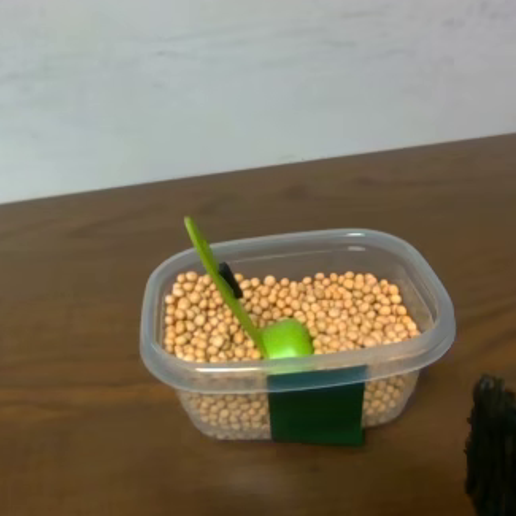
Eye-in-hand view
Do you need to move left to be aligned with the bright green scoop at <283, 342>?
No
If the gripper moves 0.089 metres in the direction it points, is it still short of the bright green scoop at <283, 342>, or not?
Yes
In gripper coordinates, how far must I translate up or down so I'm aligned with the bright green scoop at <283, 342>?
Down 0.078 metres
